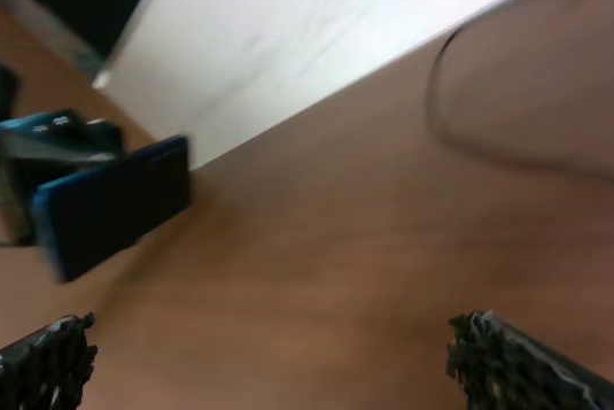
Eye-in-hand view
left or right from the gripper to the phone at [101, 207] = left
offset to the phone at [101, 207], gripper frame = 12.4 cm left; 4.6 cm down; 17.5 cm forward
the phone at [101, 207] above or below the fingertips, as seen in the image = above
